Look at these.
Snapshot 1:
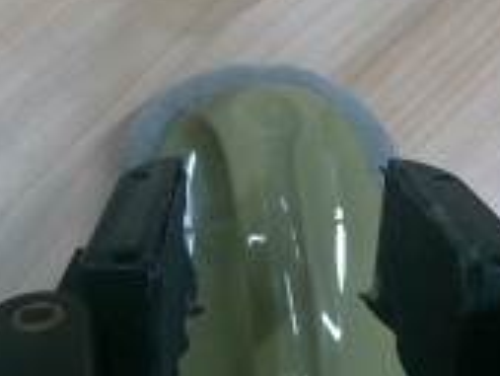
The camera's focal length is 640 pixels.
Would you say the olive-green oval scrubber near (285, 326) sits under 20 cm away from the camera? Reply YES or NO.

YES

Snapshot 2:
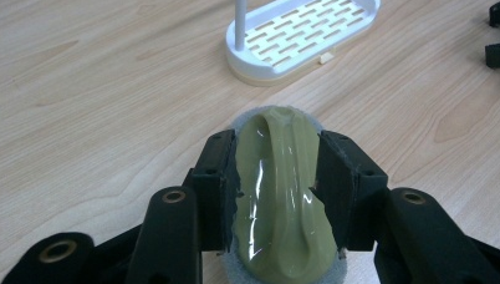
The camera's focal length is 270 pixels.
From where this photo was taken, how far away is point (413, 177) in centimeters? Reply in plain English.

Looks like 21.1 cm.

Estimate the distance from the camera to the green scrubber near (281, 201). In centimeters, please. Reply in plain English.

The green scrubber near (281, 201) sits about 15.2 cm away.

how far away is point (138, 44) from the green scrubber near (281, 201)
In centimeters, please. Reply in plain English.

The distance is about 21.1 cm.

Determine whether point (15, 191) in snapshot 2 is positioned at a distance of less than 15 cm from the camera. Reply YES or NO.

NO

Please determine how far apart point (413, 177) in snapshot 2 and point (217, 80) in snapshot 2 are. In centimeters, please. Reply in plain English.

Roughly 18.4 cm.

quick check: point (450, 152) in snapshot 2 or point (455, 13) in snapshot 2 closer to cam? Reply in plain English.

Point (450, 152) in snapshot 2.

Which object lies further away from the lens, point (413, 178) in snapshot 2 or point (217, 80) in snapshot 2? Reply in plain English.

It's point (217, 80) in snapshot 2.

